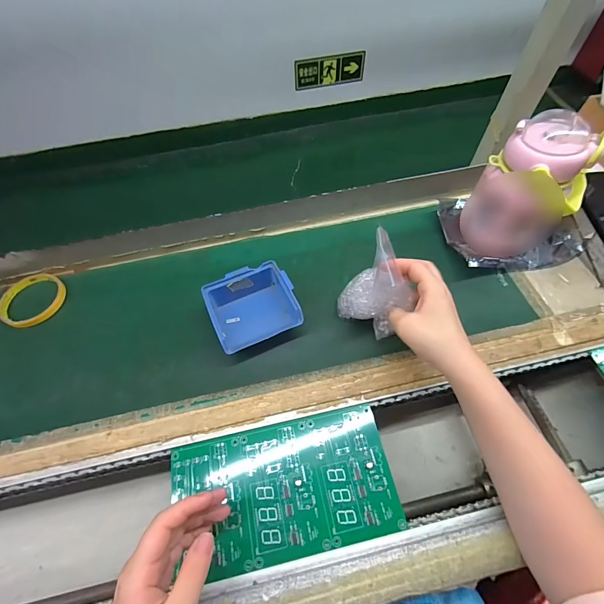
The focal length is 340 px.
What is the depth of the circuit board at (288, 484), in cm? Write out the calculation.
Opposite edges: (171, 502), (382, 444)
Real size ≈ 23.1 cm
Size in pixels = √((382 − 171)² + (502 − 444)²) = 219 px
Depth = focal length × real size / size in pixels = 340 × 23.1 / 219 = 35.9 cm
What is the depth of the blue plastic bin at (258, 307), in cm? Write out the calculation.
Opposite edges: (211, 322), (293, 287)
Real size ≈ 11.6 cm
Size in pixels = √((293 − 211)² + (322 − 287)²) = 89 px
Depth = focal length × real size / size in pixels = 340 × 11.6 / 89 = 44.3 cm
